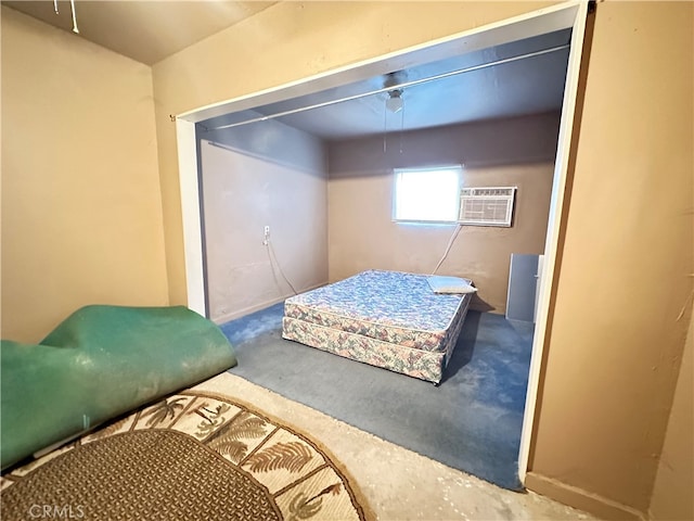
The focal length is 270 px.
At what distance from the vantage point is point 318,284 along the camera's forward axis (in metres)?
4.47

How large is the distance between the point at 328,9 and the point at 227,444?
234 centimetres

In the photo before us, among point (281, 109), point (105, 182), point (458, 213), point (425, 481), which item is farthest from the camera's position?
point (458, 213)

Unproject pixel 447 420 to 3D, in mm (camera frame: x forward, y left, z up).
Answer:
(1598, -601, -958)

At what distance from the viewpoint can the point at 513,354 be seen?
2.38 meters

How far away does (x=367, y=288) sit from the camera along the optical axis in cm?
310

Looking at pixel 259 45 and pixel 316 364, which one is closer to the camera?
pixel 259 45

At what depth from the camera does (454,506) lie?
111 centimetres

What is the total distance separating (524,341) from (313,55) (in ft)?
9.77

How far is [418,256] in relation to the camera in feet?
12.9

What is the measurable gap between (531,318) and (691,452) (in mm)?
2526

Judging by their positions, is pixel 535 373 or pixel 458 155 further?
pixel 458 155

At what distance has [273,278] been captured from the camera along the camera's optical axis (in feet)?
11.9

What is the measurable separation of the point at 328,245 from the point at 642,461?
4.04 m

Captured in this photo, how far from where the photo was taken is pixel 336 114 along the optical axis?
3.12 metres

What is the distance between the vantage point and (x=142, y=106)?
227 centimetres

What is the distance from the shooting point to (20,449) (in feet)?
3.99

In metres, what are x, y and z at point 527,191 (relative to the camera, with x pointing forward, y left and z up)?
(3.21, -2.17, 0.83)

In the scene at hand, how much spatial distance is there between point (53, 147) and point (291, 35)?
184 centimetres

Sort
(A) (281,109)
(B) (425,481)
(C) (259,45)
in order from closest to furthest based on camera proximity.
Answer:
1. (B) (425,481)
2. (C) (259,45)
3. (A) (281,109)

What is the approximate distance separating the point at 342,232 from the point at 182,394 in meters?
3.21

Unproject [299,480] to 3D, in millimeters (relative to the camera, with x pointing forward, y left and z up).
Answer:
(1205, 213, -992)

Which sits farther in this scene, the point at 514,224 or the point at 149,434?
the point at 514,224
